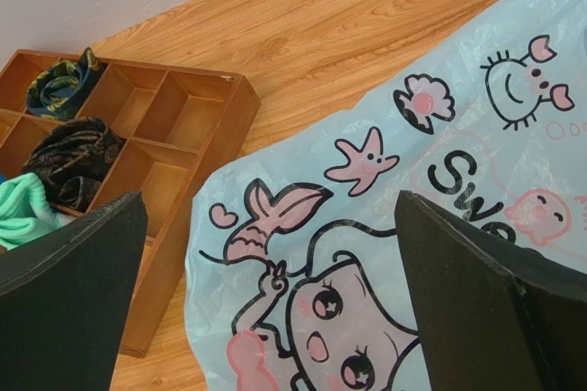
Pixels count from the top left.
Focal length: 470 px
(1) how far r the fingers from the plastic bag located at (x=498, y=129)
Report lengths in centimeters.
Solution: 27.1 cm.
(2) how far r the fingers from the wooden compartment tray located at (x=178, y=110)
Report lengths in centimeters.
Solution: 37.1 cm.
